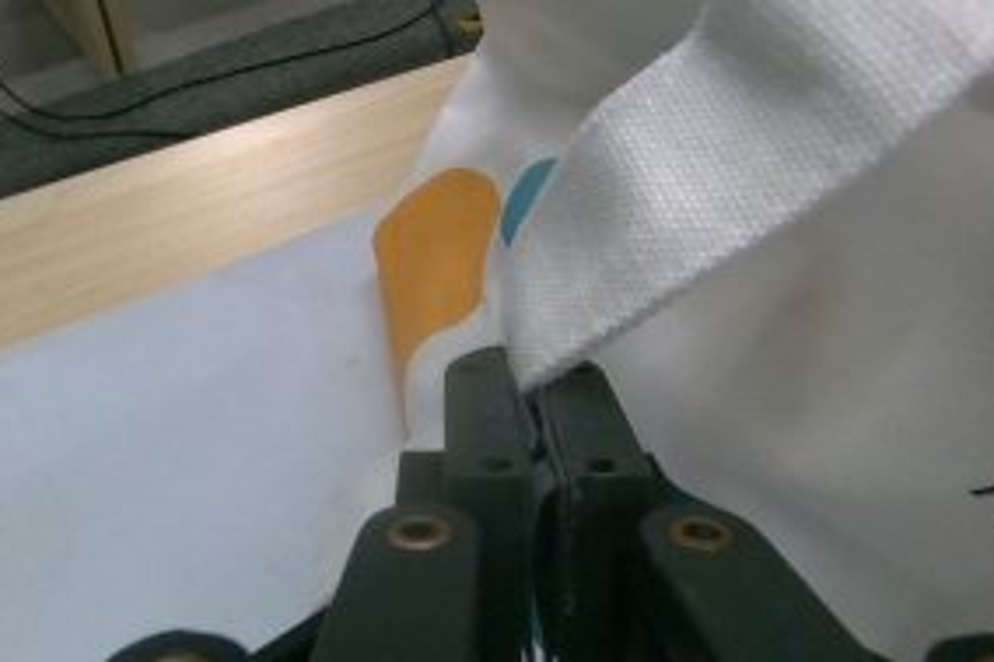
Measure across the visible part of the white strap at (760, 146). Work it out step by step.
Real size ≈ 2.4 cm
Edges: (690, 40), (804, 213)
Size in pixels = √((804 - 690)² + (213 - 40)²) = 207 px
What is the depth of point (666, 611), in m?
0.066
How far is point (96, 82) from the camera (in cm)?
136.1
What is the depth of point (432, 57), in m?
1.490
